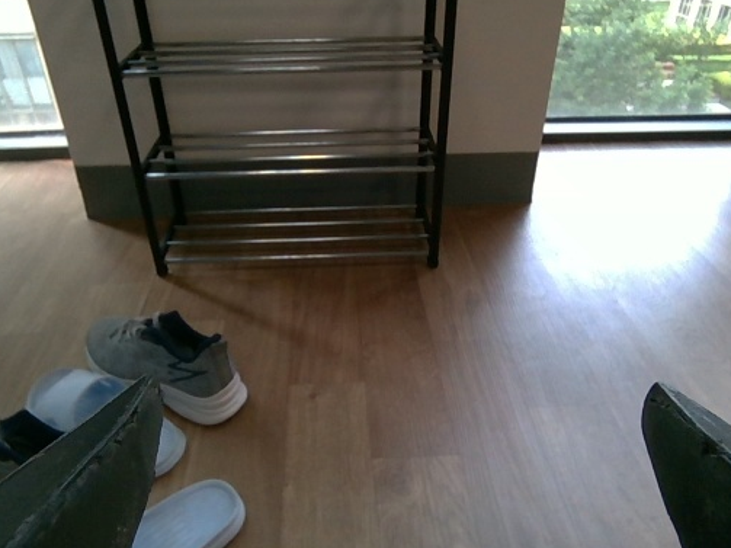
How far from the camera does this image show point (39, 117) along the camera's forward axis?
152.9 centimetres

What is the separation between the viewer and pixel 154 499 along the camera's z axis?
66.3 cm

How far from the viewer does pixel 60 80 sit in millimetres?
1084

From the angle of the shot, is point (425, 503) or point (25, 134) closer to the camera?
point (425, 503)

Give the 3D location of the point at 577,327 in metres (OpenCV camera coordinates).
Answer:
(0.336, 0.085, 0.921)

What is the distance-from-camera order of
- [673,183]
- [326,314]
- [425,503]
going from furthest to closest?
[673,183] → [326,314] → [425,503]

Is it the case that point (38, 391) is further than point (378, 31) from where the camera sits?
No

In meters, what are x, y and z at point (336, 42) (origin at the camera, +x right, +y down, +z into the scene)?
(-0.053, -0.417, 1.036)

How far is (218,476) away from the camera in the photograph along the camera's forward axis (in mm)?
692

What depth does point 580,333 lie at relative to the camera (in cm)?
91.1

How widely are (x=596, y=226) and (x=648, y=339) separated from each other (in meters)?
0.363

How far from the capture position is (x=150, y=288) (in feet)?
3.309

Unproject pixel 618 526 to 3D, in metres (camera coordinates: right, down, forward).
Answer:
(0.275, 0.276, 0.633)

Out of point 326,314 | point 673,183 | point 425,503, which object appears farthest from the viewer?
point 673,183

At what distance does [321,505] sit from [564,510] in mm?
276

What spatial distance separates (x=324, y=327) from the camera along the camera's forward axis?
91.8cm

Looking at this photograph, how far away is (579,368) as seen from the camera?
84.5cm

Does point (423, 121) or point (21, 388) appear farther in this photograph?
point (423, 121)

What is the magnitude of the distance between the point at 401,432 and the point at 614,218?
0.752m

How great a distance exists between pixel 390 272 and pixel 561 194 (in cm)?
52.0

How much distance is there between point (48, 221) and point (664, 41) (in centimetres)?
162.5

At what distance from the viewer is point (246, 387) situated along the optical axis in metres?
0.809

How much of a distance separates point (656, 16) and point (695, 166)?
0.427 metres
